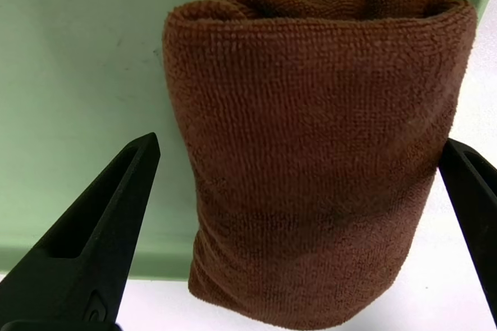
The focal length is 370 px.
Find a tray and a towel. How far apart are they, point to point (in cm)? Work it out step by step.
Tray: at (15, 73), depth ≈ 13.8 cm
Towel: at (319, 146), depth ≈ 9.1 cm
Offset in the image plane ≈ 11.3 cm
Depth offset = 13.8 - 9.1 = 4.7 cm
Straight-line distance = √(offset in the image plane² + depth offset²) = √(11.3² + 4.7²) = 12.2 cm
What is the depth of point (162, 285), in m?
0.212
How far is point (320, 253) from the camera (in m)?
0.113
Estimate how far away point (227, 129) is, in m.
0.085
